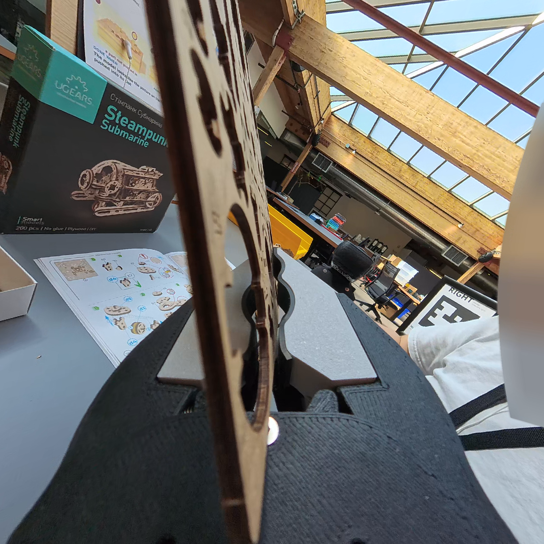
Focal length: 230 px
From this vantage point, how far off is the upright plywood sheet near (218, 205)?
Maybe 4.1 centimeters.
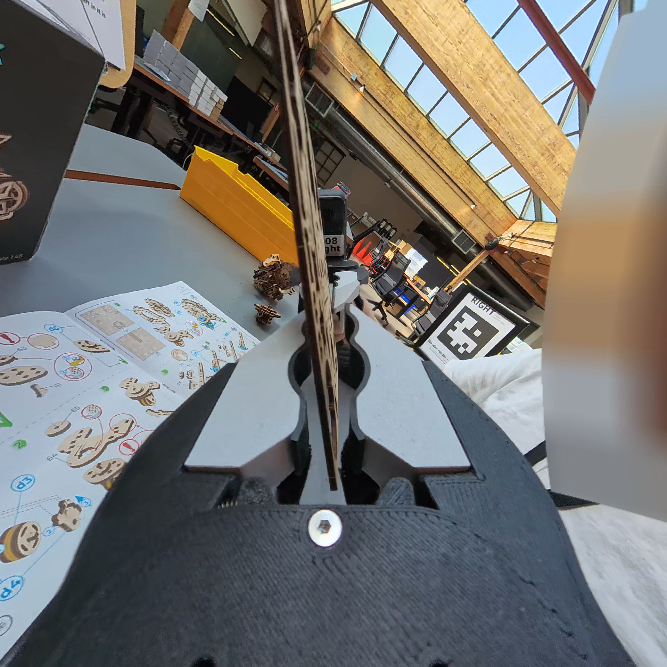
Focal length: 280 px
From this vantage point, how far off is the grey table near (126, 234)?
Maybe 35.9 centimeters.
